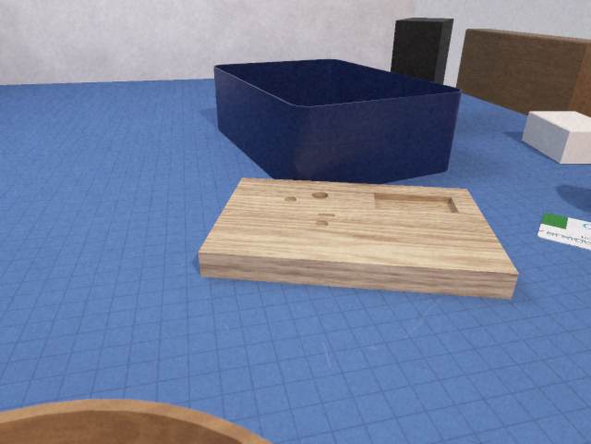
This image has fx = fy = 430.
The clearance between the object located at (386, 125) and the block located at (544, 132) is 5.5 inches.
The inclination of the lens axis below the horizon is 28°.
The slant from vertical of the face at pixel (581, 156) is 0°.
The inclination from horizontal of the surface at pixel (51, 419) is 89°.
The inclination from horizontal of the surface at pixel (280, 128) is 90°.
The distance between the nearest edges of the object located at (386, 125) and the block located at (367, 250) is 0.3 inches.
